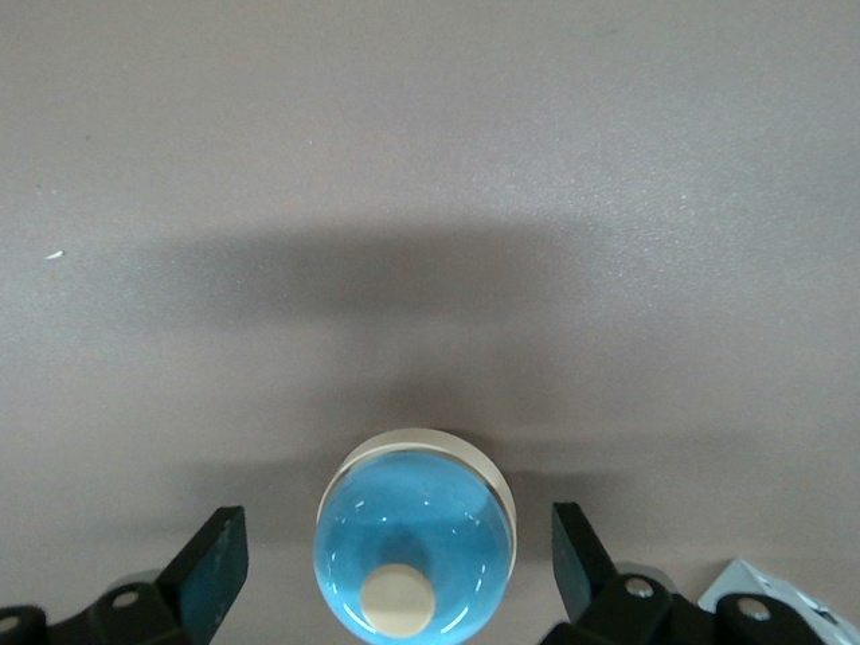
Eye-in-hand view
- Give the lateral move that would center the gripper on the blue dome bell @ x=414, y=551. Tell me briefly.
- 6 millimeters right, more or less.
